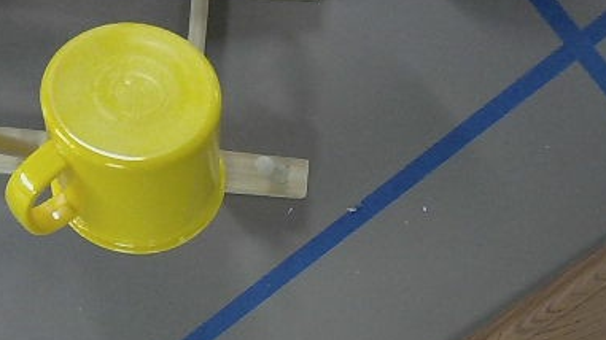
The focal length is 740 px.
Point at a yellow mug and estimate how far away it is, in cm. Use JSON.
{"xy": [128, 162], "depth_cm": 26.5}
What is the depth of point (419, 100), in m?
0.369
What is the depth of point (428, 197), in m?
0.369
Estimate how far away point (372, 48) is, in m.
0.371
